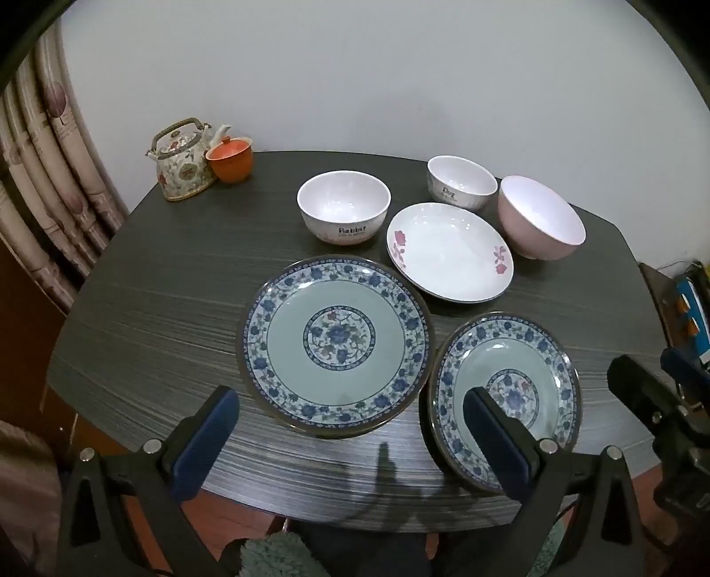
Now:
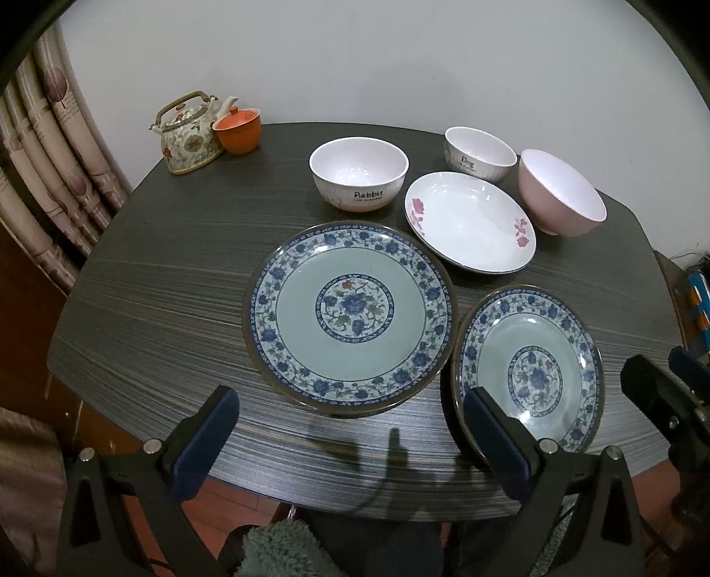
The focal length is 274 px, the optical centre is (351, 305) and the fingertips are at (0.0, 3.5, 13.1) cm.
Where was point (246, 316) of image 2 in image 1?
[239, 345]
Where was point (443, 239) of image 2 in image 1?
[423, 269]
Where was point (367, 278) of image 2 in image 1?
[351, 310]
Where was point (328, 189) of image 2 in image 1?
[315, 225]
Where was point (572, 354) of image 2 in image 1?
[548, 375]
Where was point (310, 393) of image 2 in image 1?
[298, 417]
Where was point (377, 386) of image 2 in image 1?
[360, 410]
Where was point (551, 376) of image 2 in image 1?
[527, 396]
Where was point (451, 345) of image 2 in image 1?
[427, 372]
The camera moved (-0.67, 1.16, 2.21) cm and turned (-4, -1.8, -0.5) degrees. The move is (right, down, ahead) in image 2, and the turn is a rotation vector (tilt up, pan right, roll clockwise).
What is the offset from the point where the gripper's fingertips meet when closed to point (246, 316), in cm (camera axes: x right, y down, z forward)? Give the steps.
Same point in image 1: (239, 345)
Lens distortion: small
Corrected for the turn = (239, 345) rotated by (4, 1.8, 0.5) degrees = (249, 324)
Shift in y = 324 - 316 = 8 px, too small to triangulate
Depth by eye ≈ 23.5 cm
Right of the camera ≈ -9.6 cm
Down from the camera ≈ 1.0 cm
Offset = (right, down, depth) - fingertips = (-9.6, 1.0, 23.5) - (0.0, 3.5, 13.1) = (-9.6, -2.5, 10.4) cm
Between the fingers? no
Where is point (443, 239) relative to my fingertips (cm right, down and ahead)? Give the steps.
Same point in image 1: (423, 269)
Lens distortion: too large to triangulate
Depth by eye ≈ 29.4 cm
Right of the camera ≈ 10.5 cm
Down from the camera ≈ -7.6 cm
Offset = (right, down, depth) - fingertips = (10.5, -7.6, 29.4) - (0.0, 3.5, 13.1) = (10.5, -11.1, 16.3) cm
Between the fingers? no
